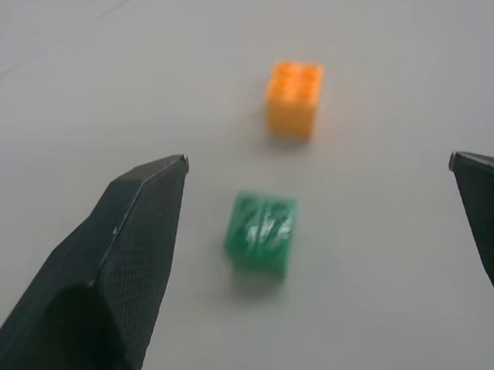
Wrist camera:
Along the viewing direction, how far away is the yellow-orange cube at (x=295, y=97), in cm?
It's 22.8 cm away.

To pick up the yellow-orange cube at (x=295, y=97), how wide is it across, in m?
My estimate is 0.032 m.

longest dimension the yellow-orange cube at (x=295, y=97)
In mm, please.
I make the yellow-orange cube at (x=295, y=97) about 48 mm.

